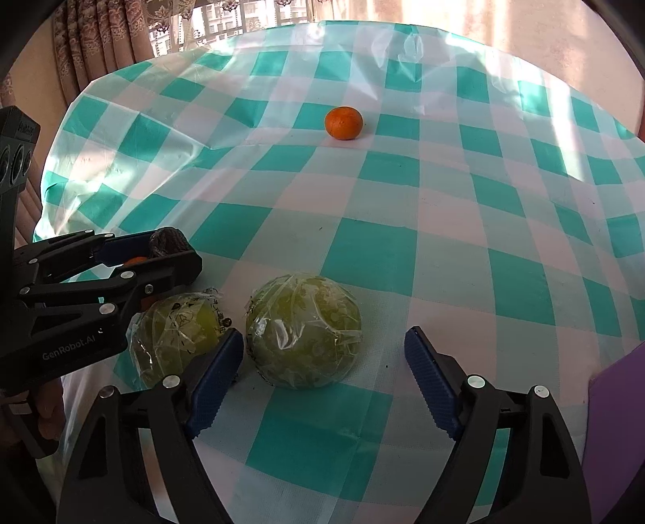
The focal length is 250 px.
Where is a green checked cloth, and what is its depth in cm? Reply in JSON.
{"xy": [482, 213], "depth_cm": 17.6}
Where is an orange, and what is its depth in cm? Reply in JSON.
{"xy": [343, 122], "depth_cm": 24.4}
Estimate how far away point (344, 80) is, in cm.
29.9
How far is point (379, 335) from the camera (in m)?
0.123
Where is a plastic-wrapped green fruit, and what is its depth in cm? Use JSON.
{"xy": [303, 323], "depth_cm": 9.6}
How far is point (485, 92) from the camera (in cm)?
24.2
